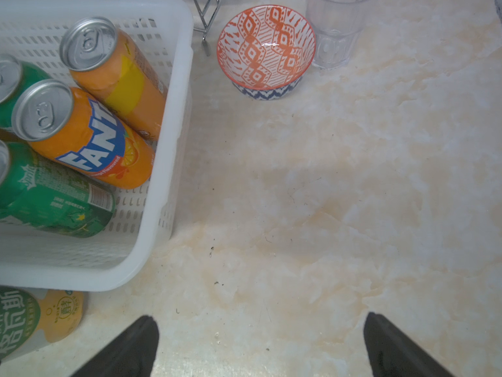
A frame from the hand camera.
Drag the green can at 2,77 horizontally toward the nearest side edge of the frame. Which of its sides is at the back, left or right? right
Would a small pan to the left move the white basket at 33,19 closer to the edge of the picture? no
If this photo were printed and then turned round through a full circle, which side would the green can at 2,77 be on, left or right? left
